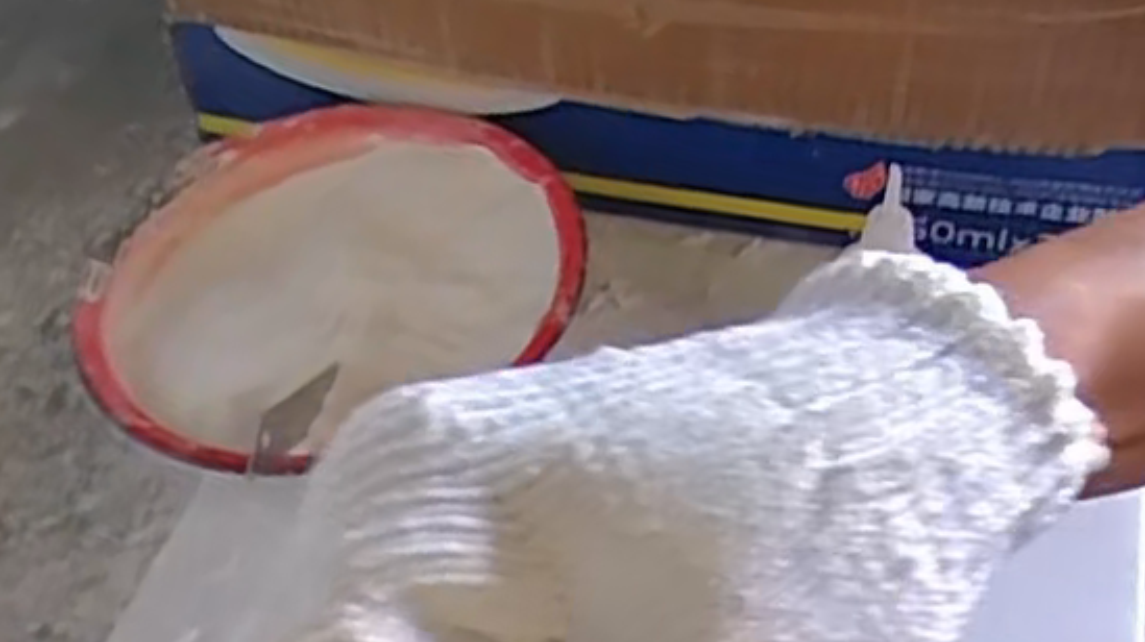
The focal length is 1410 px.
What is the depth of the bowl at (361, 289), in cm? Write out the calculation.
Edges: (88, 396), (563, 176)
True size ≈ 18.5 cm
Apparent size = sqrt((563 - 88)^2 + (396 - 176)^2) = 523 px
Depth = focal length * true size / apparent size = 1410 * 18.5 / 523 = 49.9 cm
